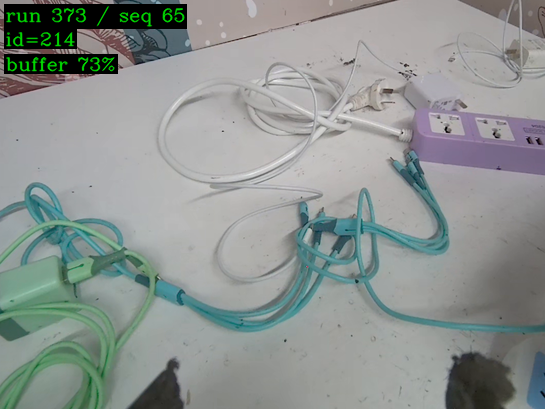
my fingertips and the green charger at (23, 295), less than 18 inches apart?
yes
